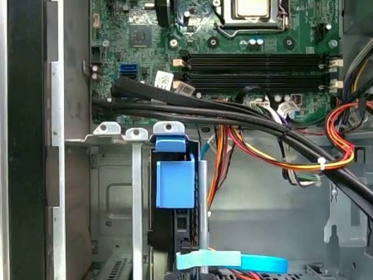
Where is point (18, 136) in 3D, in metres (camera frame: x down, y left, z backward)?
(-0.002, 0.084, -0.161)

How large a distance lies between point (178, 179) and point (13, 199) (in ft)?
0.281

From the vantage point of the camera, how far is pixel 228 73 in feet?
1.067

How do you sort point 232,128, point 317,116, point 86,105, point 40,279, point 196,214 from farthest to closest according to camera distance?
point 317,116
point 86,105
point 232,128
point 196,214
point 40,279

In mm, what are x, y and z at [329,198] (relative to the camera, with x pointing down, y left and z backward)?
(51, -124, -287)

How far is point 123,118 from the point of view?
314 millimetres

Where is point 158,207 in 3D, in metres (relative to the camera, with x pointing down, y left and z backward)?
(0.038, 0.016, -0.181)

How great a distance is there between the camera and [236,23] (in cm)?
32.7

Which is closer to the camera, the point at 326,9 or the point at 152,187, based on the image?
the point at 152,187

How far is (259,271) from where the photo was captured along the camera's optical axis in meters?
0.176

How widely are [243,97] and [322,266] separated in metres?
0.194

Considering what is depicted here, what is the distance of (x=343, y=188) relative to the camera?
0.247 metres

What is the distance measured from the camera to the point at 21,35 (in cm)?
16.3

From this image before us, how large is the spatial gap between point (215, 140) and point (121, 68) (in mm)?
117

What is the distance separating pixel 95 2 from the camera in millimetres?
325

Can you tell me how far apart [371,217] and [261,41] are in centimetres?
18.5

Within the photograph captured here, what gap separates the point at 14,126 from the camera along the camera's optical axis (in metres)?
0.161

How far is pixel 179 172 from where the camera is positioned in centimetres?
18.2

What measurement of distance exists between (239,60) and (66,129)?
0.202m

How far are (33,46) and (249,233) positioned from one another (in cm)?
26.7

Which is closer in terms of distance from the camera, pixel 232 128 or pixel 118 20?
pixel 232 128

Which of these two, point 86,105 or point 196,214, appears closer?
point 196,214

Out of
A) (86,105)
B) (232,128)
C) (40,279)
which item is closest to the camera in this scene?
(40,279)
